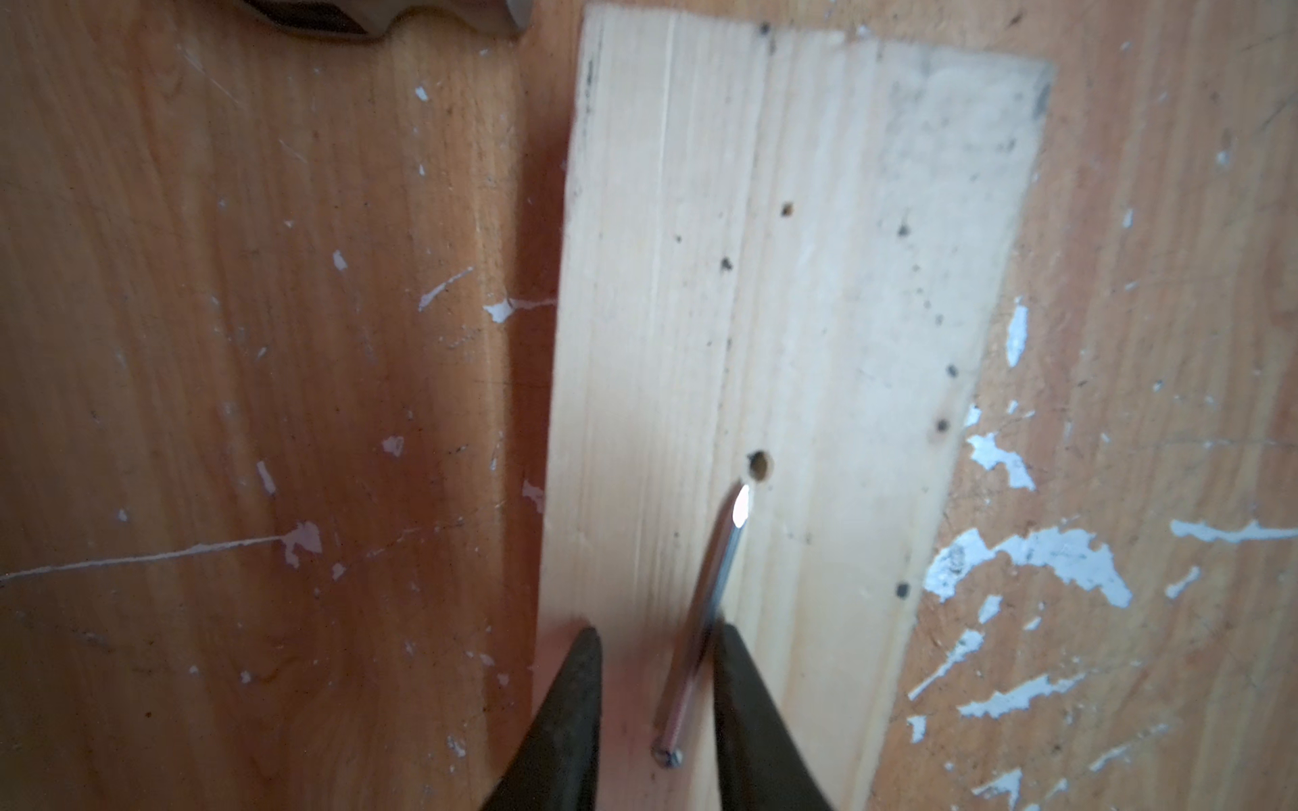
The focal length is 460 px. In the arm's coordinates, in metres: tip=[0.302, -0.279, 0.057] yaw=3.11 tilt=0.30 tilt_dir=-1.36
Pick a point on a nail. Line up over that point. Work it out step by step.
Nail: at (702, 617)
Going straight down, the gripper lands at: (658, 642)
Offset right in the picture ~ 0.009 m
Offset up in the picture ~ 0.006 m
Picture right, in the arm's axes = (cos(yaw), sin(yaw)) = (cos(3.11), sin(3.11)) = (-1.000, 0.032)
Picture up, in the arm's axes = (-sin(yaw), cos(yaw)) = (-0.032, -1.000)
Move = offset right * picture right + offset up * picture up = 0.009 * (-1.000, 0.032) + 0.006 * (-0.032, -1.000) = (-0.009, -0.006) m
New position = tip + move = (0.302, -0.279) + (-0.009, -0.006) = (0.293, -0.285) m
Length of the move = sqrt((-0.009)**2 + (-0.006)**2) = 0.011 m
Lined up before the move (within 0.02 m)? 0.011 < 0.02, so yes
